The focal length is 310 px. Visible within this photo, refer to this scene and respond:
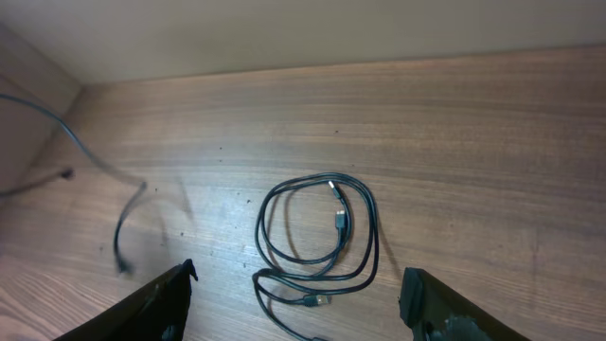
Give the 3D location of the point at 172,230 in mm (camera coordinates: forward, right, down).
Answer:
(547, -227, 108)

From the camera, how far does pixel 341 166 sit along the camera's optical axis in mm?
491

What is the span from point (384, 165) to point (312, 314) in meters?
0.235

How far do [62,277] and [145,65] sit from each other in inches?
19.89

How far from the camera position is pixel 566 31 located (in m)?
0.436

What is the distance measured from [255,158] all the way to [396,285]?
31.5cm

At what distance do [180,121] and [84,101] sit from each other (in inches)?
16.36

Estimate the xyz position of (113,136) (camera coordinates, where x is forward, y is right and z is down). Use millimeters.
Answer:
(750, -459, -81)

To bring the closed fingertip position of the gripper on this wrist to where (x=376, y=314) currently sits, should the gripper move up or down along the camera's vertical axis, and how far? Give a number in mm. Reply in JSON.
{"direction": "down", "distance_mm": 143}

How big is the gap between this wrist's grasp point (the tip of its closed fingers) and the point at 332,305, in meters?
0.338

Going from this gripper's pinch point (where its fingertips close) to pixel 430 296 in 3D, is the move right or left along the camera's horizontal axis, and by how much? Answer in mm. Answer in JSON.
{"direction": "right", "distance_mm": 33}

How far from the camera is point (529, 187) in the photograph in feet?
1.256

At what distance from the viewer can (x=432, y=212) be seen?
410 mm

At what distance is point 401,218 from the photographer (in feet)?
1.378

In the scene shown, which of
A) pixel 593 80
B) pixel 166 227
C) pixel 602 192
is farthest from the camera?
pixel 166 227

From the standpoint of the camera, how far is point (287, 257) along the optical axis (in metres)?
0.448

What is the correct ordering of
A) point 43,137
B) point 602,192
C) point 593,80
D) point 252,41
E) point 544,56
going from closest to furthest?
point 602,192
point 593,80
point 544,56
point 252,41
point 43,137

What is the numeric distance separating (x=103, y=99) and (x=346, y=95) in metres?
0.699

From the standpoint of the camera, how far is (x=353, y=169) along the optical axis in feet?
1.577

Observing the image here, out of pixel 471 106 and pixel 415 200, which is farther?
pixel 471 106

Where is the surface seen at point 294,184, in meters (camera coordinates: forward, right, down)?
(0.506, -0.008, 0.023)

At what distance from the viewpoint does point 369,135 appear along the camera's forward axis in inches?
19.61

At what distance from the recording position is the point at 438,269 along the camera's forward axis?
375 millimetres

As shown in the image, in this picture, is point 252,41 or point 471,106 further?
point 252,41

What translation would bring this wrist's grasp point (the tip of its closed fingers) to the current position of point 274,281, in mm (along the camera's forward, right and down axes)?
(346, -37, 126)

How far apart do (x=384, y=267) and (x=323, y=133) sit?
0.800ft

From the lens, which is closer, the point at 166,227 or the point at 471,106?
the point at 471,106
